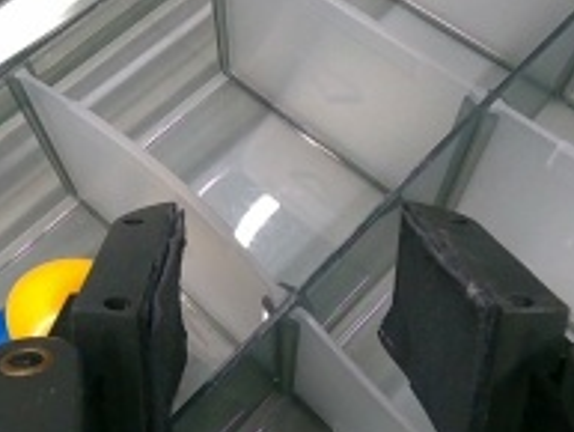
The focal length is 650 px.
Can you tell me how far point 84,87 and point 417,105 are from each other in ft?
0.28

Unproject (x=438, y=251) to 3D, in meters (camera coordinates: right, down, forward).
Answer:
(0.017, 0.004, 0.074)

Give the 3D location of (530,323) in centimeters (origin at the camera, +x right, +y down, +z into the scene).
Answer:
(2.3, 1.0, 6.2)

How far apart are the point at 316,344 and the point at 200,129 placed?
0.08m

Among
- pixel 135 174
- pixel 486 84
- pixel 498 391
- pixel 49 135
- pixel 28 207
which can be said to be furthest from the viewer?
pixel 486 84

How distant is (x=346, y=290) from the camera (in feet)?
0.34

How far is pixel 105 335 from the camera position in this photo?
61 millimetres

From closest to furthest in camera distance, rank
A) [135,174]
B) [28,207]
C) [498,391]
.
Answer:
[498,391], [135,174], [28,207]

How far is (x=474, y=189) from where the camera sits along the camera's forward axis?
0.407 ft

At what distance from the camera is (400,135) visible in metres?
0.13

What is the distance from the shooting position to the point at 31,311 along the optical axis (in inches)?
4.01

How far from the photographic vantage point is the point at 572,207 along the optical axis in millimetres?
110

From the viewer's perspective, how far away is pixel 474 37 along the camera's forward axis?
0.551 feet

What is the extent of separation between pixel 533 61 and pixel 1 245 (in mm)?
112

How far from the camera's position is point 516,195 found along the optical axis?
0.385 ft

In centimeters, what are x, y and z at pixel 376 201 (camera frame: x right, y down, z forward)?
(2.0, -0.3, 14.6)

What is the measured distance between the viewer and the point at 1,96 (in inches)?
4.38

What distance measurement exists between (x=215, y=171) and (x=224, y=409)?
65 millimetres

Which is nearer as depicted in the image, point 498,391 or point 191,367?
point 498,391

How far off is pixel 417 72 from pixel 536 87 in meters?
0.03

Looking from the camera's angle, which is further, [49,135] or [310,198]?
[310,198]

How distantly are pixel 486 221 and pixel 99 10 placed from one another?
3.26 inches
